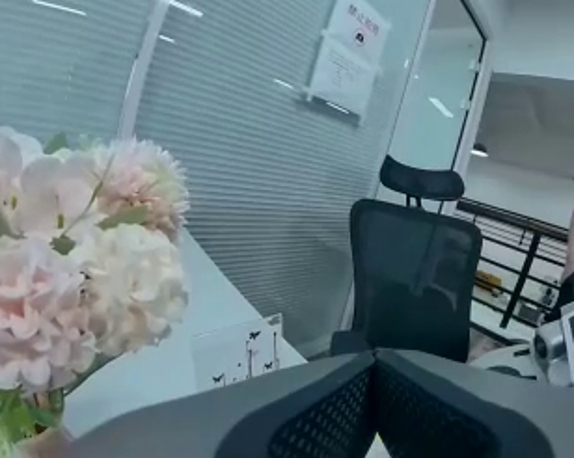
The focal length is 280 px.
Input: Could you estimate how far the surface at column 539, row 105 is from the camera?
Output: 2.23 metres
Input: camera to the surface at column 487, row 328 distance pls
Output: 1.70 metres
Input: Camera distance of the surface at column 414, row 15?
Output: 1.07 metres
Input: Estimate the camera's range to the surface at column 496, row 79.
Output: 1.69 metres
Input: Depth reading at the surface at column 159, row 293?
Output: 0.09 metres
Input: Which object lies further away from the lens, the surface at column 563, row 107 or the surface at column 297, row 263?
Output: the surface at column 563, row 107
Input: Kindly provide the distance between the surface at column 297, row 263 and the surface at column 487, row 328.
Output: 1.62 metres
Input: Between the surface at column 159, row 293 and the surface at column 539, row 105, how far is it?
Output: 3.92 metres
